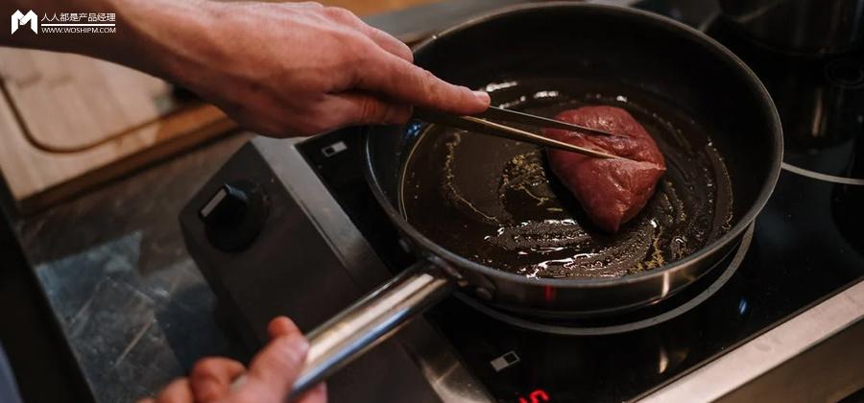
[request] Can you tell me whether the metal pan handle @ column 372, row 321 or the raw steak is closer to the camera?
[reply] The metal pan handle
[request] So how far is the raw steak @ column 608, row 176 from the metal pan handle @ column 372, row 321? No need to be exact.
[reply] About 226 mm
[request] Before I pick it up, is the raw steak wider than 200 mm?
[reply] No
